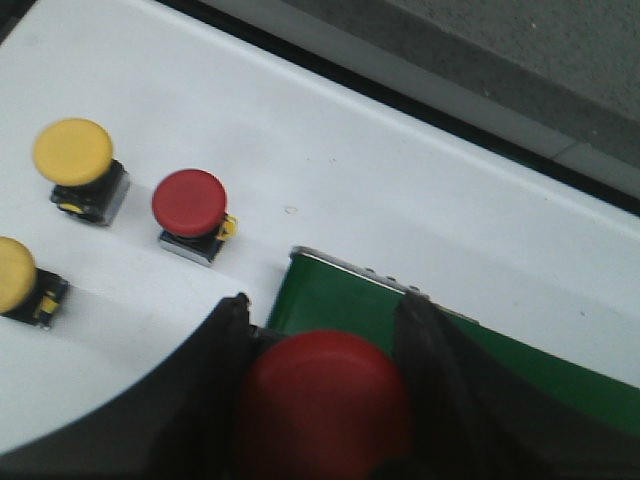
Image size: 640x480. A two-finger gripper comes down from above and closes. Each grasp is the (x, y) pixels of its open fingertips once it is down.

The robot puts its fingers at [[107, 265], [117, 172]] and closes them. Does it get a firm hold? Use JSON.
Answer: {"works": false, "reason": "misses"}

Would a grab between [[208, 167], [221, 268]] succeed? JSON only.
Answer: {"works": true}

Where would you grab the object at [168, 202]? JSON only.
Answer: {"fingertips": [[135, 223], [243, 214]]}

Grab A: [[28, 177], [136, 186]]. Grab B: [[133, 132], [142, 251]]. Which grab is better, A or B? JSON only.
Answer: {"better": "A", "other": "slips"}

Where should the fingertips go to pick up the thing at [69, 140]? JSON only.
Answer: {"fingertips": [[31, 198], [137, 152]]}

